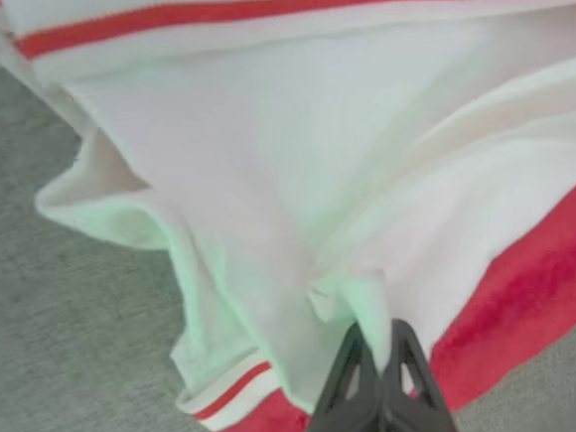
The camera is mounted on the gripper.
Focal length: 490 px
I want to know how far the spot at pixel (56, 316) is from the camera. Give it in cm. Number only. 15.6
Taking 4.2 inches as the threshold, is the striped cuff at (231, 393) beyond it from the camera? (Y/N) Y.
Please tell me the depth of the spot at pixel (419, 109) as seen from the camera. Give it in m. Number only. 0.127
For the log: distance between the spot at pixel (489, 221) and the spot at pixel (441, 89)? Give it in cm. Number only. 4.1
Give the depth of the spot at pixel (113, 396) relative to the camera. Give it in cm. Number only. 16.6
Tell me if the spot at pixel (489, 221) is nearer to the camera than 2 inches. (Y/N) N.
